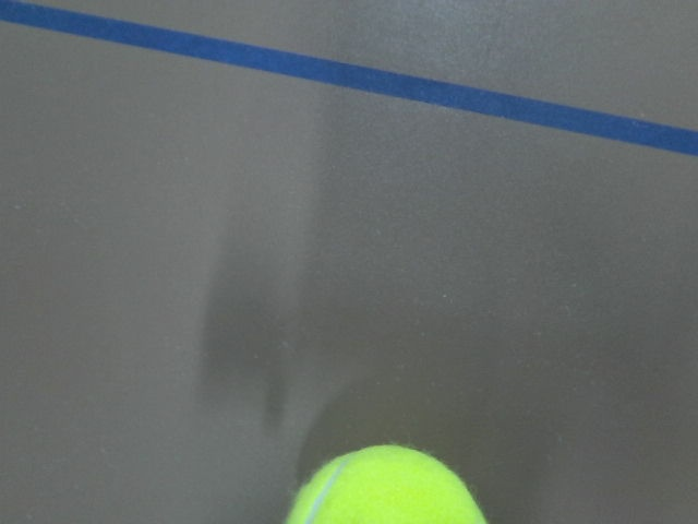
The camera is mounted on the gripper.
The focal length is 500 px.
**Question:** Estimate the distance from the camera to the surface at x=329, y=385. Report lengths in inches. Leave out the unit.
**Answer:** 8.3

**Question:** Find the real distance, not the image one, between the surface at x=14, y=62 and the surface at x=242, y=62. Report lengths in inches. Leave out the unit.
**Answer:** 4.1

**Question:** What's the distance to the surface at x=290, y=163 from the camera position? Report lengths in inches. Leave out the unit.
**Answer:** 8.5

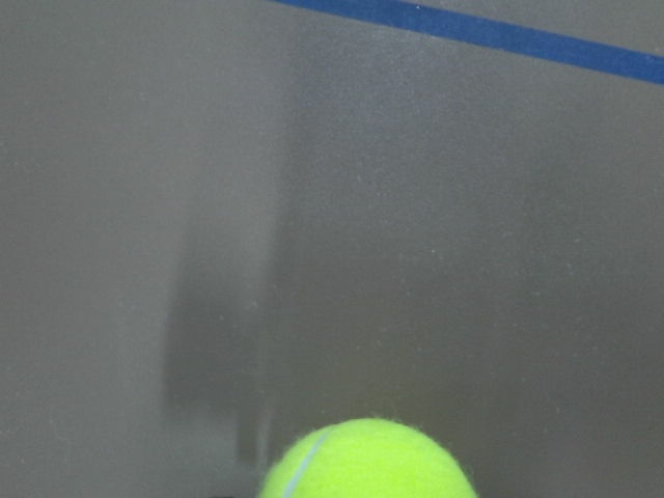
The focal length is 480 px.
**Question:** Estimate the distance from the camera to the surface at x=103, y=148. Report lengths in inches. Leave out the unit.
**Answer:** 7.2

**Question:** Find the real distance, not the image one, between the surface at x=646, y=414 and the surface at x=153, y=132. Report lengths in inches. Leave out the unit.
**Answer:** 8.4

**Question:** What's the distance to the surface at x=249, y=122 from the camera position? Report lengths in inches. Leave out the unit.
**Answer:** 7.1

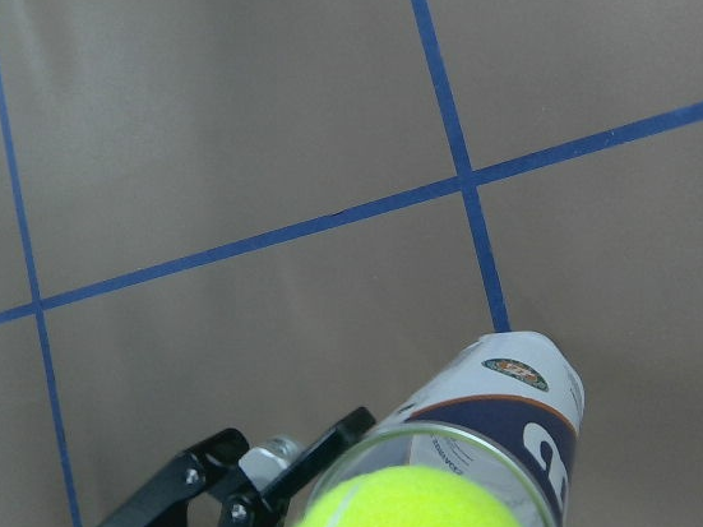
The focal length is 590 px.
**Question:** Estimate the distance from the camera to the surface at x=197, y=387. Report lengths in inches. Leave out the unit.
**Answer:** 18.2

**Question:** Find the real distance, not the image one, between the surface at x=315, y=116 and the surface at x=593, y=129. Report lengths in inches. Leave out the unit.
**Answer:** 7.3

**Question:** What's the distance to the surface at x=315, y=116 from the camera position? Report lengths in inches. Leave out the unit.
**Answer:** 16.3

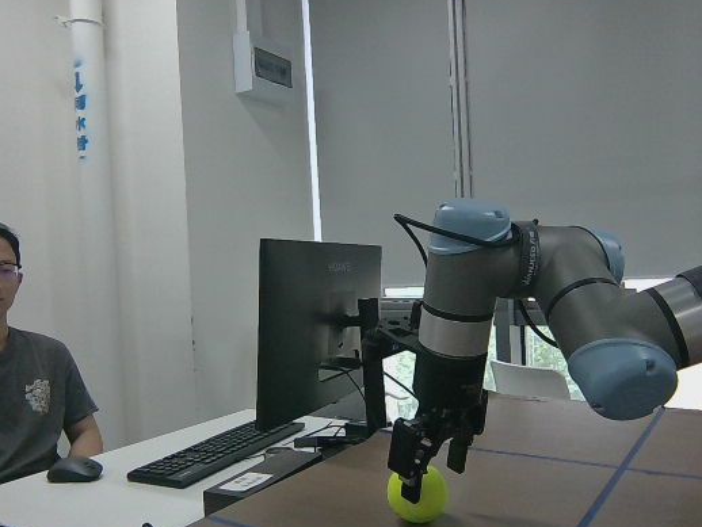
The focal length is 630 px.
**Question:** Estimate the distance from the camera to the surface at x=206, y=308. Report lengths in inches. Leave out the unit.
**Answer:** 94.8

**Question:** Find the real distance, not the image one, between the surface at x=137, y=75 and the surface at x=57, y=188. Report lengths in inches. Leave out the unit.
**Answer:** 23.0

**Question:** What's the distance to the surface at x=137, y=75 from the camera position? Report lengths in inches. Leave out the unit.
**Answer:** 97.1

